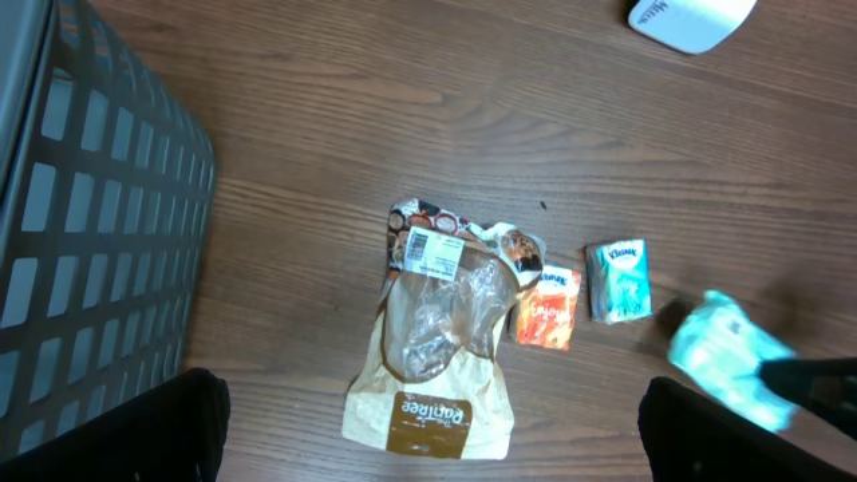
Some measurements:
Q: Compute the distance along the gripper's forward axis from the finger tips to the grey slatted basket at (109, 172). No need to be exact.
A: 13 centimeters.
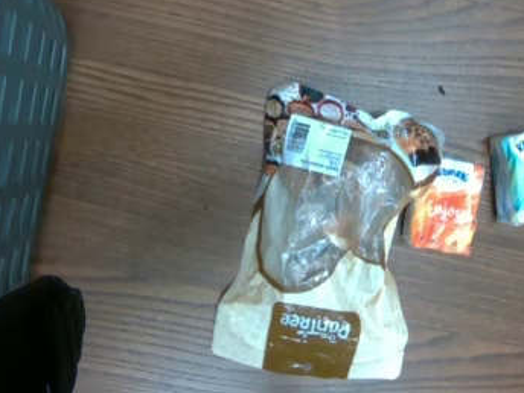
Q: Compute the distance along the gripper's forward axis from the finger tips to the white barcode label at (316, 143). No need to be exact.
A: 26 centimeters.
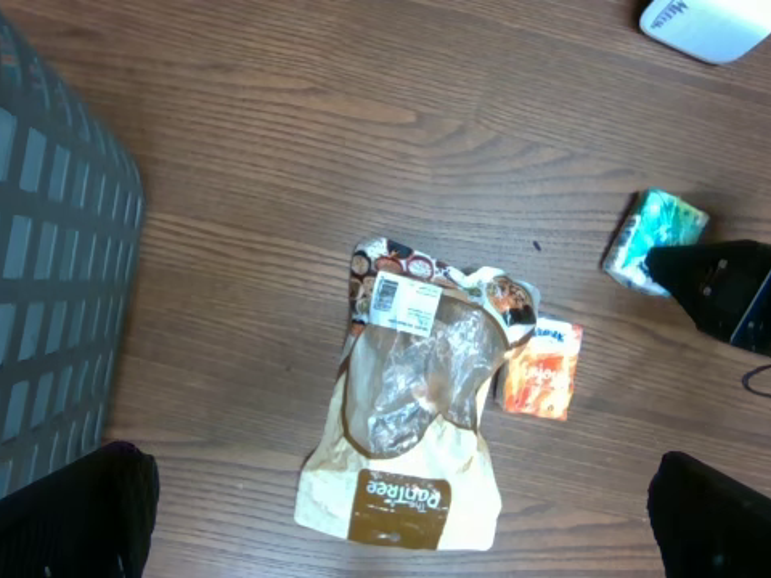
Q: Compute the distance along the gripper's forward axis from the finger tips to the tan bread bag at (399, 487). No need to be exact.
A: 20 centimeters.
